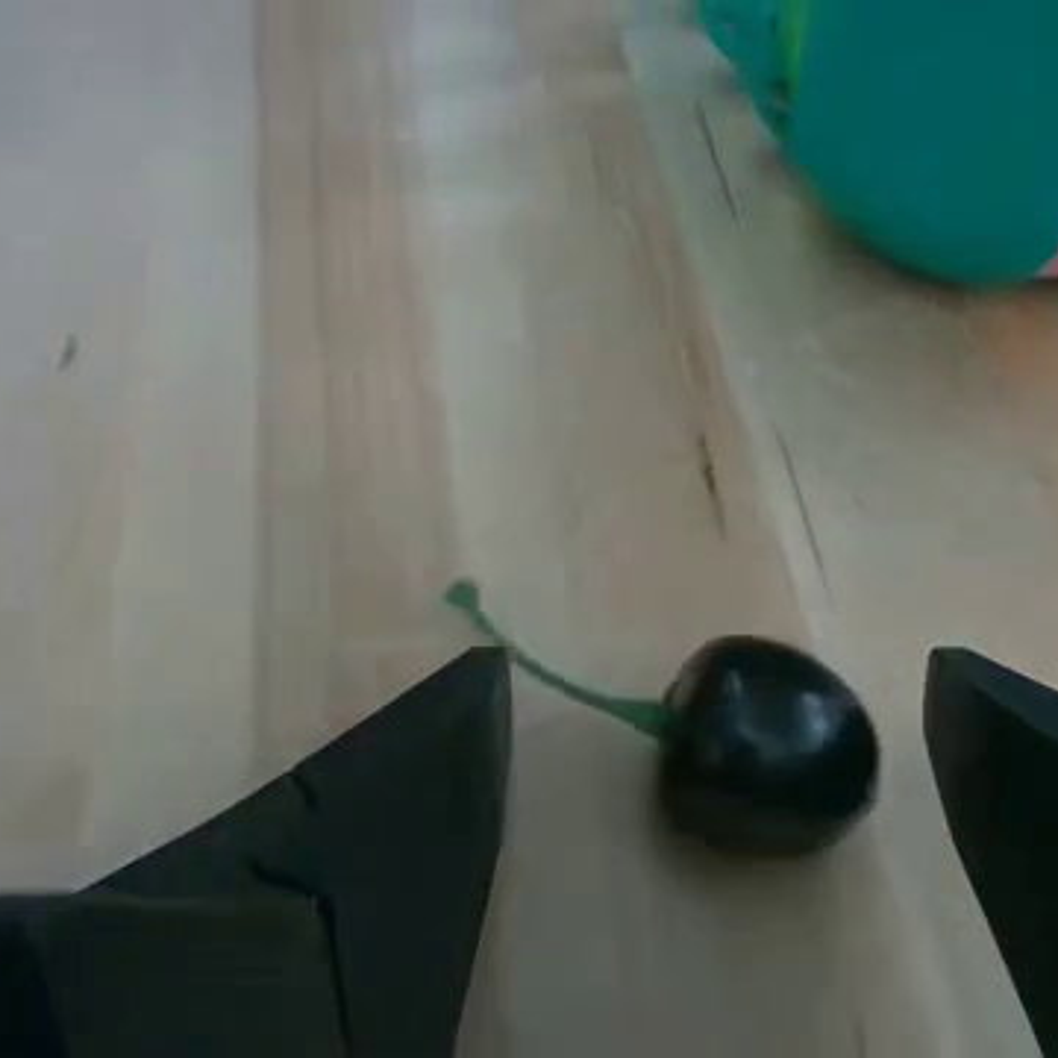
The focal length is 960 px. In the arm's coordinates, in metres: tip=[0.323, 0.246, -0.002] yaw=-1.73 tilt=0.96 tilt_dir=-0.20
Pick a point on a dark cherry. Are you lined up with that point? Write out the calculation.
Dark cherry: pixel (765, 745)
Spot straight below the gripper: (749, 691)
Offset right in the image ≈ 0.000 m
Offset up in the image ≈ -0.009 m
Image right, in the arm's axes = (cos(yaw), sin(yaw)) = (cos(-1.73), sin(-1.73)) = (-0.159, -0.987)
Image up, in the arm's axes = (-sin(yaw), cos(yaw)) = (0.987, -0.159)
Move = offset right × image right + offset up × image up = 0.000 × (-0.159, -0.987) + (-0.009) × (0.987, -0.159) = (-0.009, 0.001) m
New position = tip + move = (0.323, 0.246) + (-0.009, 0.001) = (0.314, 0.247) m
Length of the move = √((-0.009)² + 0.001²) = 0.009 m
Lined up (within 0.02 m)? 0.009 < 0.02, so yes
